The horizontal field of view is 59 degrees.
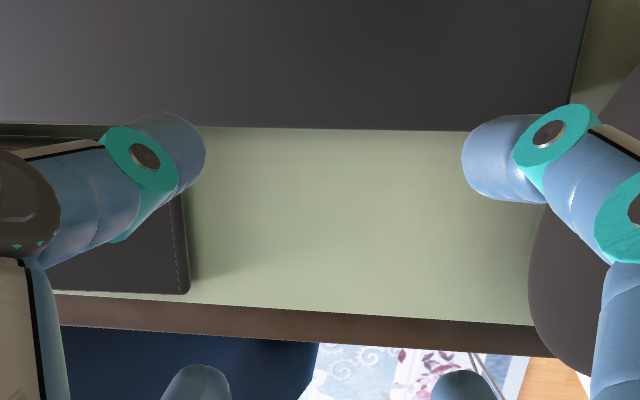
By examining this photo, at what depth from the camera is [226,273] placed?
250 mm

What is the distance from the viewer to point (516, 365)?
1.27 metres

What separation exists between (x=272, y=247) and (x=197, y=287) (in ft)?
0.14

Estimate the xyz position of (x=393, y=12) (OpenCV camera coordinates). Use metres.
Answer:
(0.023, -0.058, 0.175)

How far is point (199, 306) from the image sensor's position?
0.861 ft

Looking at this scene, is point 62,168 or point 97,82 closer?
point 62,168

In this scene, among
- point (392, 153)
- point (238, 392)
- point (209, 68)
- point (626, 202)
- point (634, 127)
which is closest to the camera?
point (626, 202)

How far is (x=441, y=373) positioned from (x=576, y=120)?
1.29 meters

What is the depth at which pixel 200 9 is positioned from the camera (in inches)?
6.96

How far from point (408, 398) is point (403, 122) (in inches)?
49.21

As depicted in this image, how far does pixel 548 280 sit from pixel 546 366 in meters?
1.22

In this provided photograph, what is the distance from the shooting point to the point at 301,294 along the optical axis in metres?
0.26

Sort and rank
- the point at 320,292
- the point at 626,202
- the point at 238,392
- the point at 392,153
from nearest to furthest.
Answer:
the point at 626,202
the point at 392,153
the point at 320,292
the point at 238,392

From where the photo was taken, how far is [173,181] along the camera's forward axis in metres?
0.09

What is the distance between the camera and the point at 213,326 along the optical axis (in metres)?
0.27

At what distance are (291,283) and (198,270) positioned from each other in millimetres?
41

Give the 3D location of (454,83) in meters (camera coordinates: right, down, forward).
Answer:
(0.044, -0.038, 0.185)

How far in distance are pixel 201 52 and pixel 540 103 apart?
0.369ft

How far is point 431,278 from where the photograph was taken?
24.8 centimetres

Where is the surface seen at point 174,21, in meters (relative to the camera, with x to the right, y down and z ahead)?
(-0.046, -0.056, 0.179)

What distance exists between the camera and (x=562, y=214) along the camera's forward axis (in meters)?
0.08

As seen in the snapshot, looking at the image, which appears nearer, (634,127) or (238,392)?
(634,127)

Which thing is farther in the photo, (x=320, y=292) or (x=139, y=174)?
(x=320, y=292)
